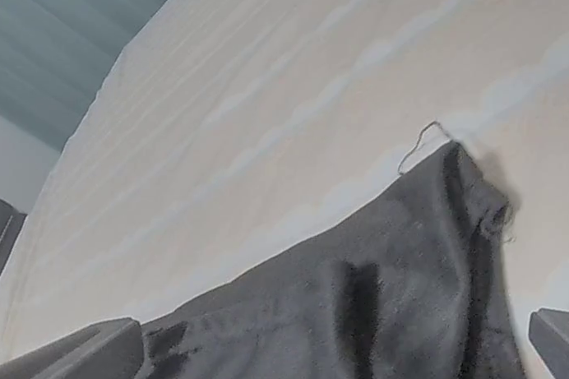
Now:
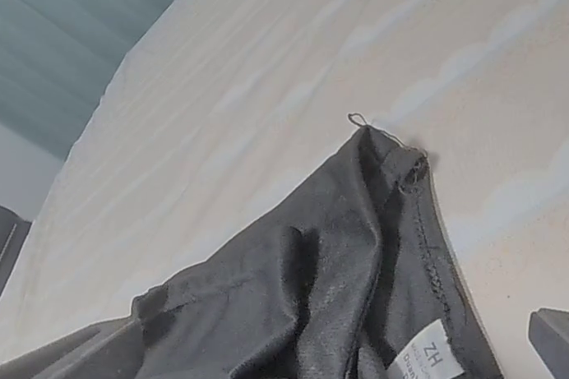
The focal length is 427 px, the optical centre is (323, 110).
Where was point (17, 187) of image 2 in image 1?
[14, 181]
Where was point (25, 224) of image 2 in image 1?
[19, 218]
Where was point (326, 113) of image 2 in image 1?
[335, 141]
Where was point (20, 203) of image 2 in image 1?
[17, 196]
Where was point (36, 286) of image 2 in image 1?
[24, 291]
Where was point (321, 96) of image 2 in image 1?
[325, 120]
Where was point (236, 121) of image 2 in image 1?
[230, 137]
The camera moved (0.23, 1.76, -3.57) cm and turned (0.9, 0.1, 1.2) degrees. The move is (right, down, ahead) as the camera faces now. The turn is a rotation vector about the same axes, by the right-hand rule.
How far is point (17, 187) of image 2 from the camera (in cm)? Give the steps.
Match in image 1: (14, 181)
Lens distortion: too large to triangulate
Depth by eye ≈ 214.5 cm
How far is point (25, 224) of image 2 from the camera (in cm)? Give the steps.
Match in image 1: (19, 218)
Lens distortion: too large to triangulate
Depth by eye ≈ 208.0 cm
